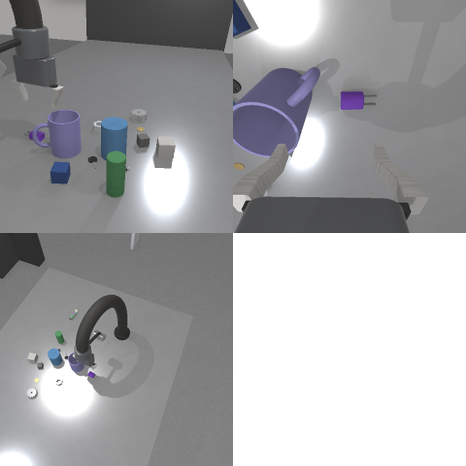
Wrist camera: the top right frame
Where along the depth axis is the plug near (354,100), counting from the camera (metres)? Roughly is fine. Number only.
0.21
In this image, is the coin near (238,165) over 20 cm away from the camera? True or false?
True
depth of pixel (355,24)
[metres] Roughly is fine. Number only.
0.18
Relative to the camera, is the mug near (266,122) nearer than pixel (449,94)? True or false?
True
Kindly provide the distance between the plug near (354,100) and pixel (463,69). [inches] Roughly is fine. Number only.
6
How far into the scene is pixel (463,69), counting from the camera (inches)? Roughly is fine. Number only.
9
